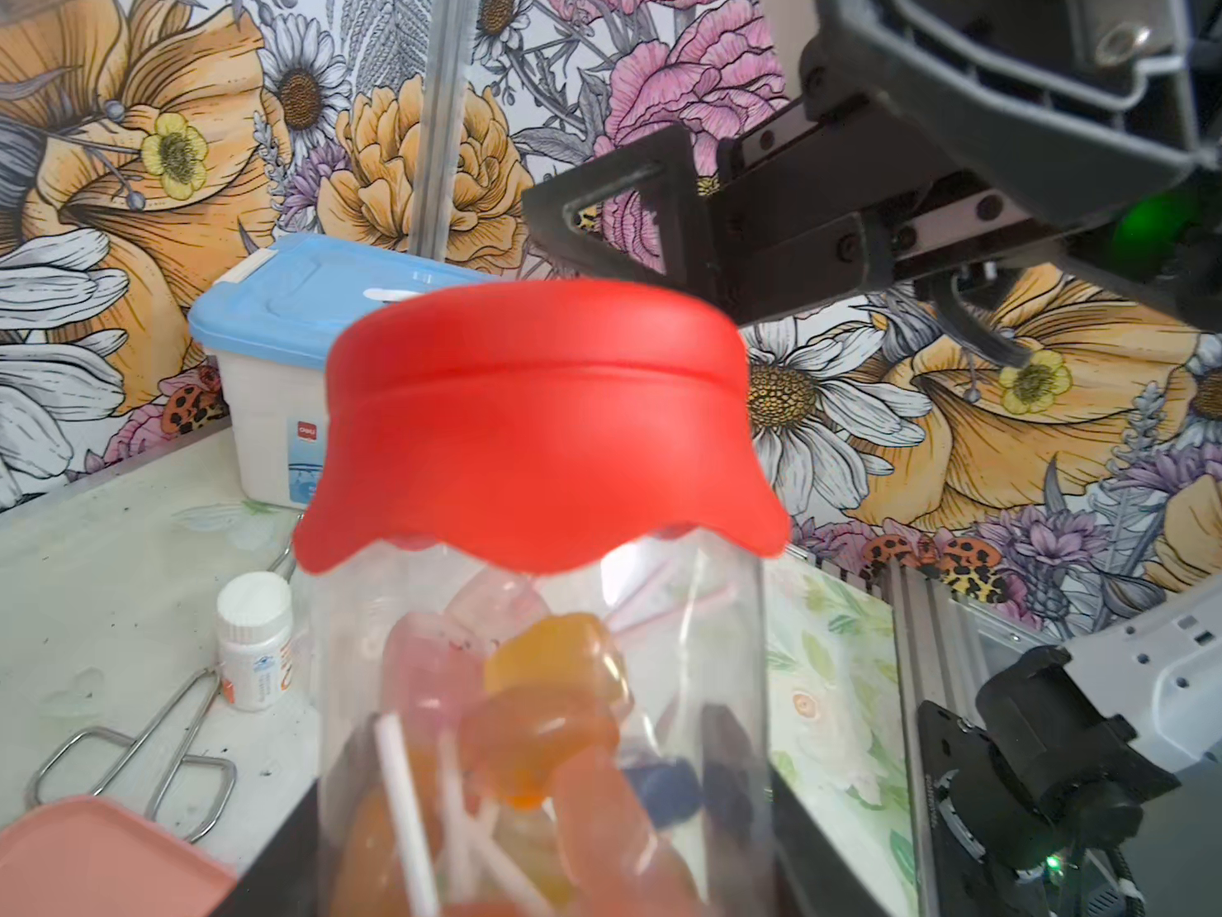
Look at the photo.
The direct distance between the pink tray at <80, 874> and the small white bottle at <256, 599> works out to 5.7 inches.
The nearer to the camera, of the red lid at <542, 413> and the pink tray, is the red lid.
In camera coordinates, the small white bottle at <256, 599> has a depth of 13.8 inches.
